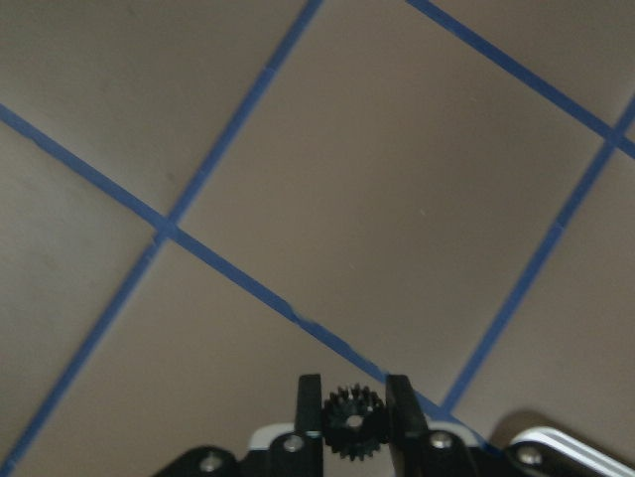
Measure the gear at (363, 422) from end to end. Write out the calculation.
Actual span ≈ 1.8 cm
Edges: (323, 422), (386, 422)
Apparent span = 386 - 323 = 63 px
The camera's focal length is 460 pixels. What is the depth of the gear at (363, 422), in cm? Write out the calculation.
Depth = focal length · actual span / apparent span = 460 · 1.8 / 63 = 13.1 cm
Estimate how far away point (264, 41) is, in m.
0.337
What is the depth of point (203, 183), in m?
0.337
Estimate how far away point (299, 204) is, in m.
0.337
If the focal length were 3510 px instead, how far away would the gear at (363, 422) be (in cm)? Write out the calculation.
Depth = focal length · actual span / apparent span = 3510 · 1.8 / 63 = 100.3 cm
